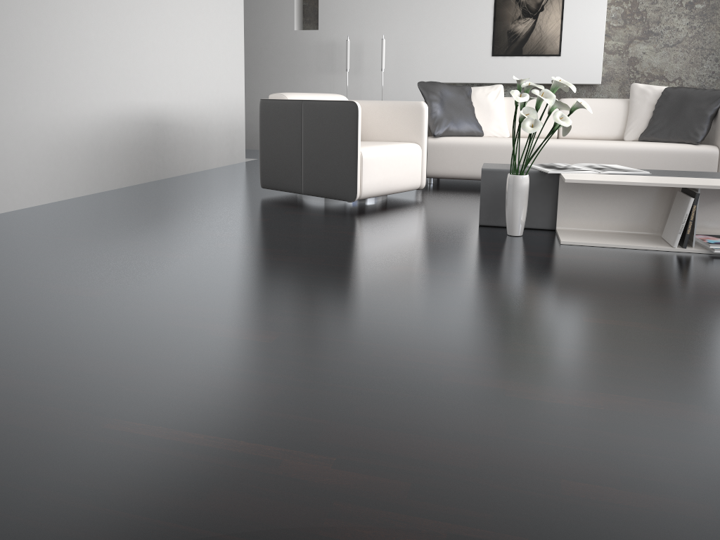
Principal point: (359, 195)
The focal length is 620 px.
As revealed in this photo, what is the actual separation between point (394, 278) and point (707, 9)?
6.03m

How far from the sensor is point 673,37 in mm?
6746

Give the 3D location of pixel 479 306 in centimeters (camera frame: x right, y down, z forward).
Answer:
(40, 37, 206)

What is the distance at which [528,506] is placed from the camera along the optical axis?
1044 mm

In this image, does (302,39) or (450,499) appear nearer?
(450,499)

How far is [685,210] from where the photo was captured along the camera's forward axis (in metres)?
2.82

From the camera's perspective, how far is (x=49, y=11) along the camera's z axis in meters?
3.76

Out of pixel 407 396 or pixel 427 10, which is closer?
pixel 407 396

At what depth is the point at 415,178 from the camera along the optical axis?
13.8 ft

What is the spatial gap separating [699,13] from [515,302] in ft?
19.6

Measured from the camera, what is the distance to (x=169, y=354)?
5.35 feet

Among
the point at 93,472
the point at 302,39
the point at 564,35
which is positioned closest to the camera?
the point at 93,472

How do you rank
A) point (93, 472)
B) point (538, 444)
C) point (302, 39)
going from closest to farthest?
point (93, 472), point (538, 444), point (302, 39)

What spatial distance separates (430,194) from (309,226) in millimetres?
1424

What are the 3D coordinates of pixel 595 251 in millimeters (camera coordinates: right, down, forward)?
(1081, 255, 2837)

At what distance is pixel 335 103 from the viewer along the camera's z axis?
148 inches

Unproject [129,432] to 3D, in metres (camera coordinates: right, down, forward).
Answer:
(-0.47, 0.48, 1.25)

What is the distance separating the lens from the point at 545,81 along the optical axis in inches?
272

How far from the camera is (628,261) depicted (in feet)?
8.76

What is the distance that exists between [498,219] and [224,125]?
3451 mm

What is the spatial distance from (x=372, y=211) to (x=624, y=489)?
2717 mm

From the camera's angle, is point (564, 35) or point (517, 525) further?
point (564, 35)

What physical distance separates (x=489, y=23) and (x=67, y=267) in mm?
5683
